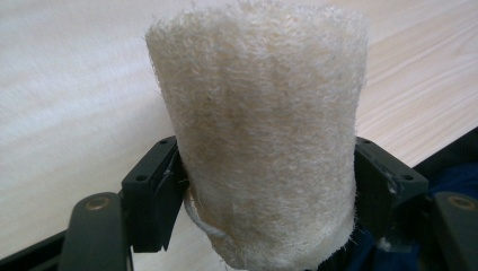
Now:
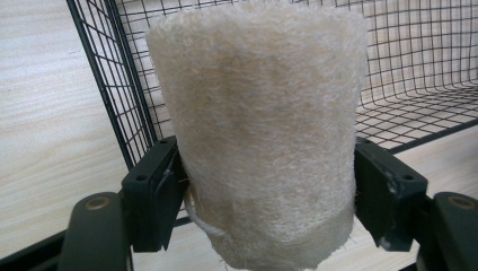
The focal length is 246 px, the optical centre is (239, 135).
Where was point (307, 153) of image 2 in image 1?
moved
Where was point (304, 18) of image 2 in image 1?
moved
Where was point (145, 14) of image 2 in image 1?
out of view
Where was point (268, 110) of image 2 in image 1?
moved
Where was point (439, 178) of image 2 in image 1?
out of view
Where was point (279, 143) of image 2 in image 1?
moved
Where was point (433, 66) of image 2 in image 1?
out of view
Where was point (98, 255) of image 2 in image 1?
on the gripper
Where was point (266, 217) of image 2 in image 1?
moved
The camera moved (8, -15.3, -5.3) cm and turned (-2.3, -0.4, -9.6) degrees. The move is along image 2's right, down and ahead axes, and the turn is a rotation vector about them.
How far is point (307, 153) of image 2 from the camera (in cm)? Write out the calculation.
Match in image 1: it moved, so can't triangulate
Depth by eye ≈ 6.1 cm
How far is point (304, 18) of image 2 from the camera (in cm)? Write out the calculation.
Match in image 1: it moved, so can't triangulate
Depth by eye ≈ 5.0 cm
